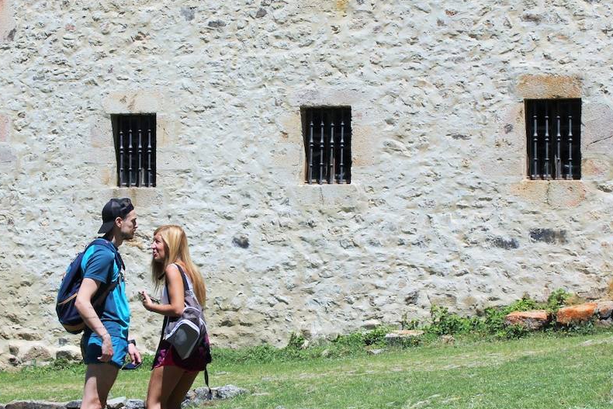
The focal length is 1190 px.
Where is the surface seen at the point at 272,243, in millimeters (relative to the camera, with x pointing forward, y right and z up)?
(13819, -393, -450)

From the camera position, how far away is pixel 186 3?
560 inches

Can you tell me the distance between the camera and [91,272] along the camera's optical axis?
691cm

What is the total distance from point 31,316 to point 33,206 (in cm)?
138

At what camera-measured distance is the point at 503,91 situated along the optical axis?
13.1m

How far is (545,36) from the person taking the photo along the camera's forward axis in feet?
42.8

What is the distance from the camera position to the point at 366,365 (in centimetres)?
1181

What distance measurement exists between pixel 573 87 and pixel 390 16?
2170 millimetres

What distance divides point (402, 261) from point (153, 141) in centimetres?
342

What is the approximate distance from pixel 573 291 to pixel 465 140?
6.55 ft

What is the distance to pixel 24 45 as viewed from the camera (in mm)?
14775

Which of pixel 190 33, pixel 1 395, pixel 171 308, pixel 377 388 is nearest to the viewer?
pixel 171 308

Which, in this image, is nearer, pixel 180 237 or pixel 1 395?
pixel 180 237

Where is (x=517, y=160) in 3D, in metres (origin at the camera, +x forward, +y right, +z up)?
(13.08, 2.29, 0.48)

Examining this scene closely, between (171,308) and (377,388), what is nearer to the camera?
(171,308)

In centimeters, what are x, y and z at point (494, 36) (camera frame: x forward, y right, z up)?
(1319, 206, 185)

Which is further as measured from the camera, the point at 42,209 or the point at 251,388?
the point at 42,209

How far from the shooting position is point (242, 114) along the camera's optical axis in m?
14.0

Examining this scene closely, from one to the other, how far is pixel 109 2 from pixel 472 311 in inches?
226

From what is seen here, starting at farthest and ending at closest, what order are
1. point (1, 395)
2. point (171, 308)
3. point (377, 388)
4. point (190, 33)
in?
point (190, 33)
point (1, 395)
point (377, 388)
point (171, 308)

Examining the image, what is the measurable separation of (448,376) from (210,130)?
522cm

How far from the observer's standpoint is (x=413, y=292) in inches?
526

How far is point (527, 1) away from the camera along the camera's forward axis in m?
13.1
